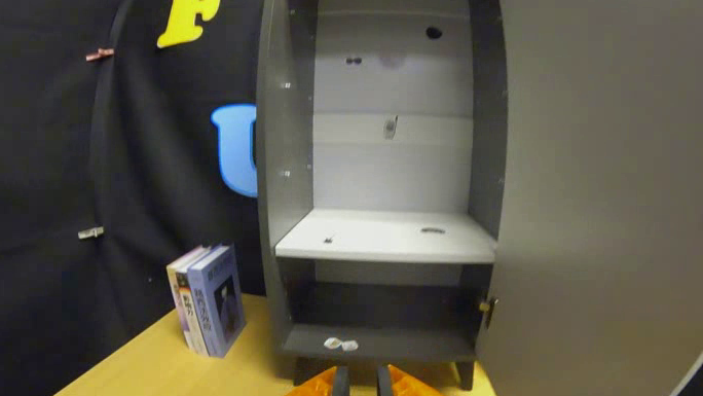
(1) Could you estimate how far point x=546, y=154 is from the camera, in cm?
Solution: 32.0 cm
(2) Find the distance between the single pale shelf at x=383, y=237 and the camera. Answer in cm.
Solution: 53.8 cm
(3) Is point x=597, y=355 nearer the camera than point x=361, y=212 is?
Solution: Yes
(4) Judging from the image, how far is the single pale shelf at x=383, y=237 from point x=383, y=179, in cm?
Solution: 22.1 cm
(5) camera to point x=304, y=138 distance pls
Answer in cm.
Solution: 63.7 cm
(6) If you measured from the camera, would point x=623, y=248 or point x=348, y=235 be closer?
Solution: Point x=623, y=248
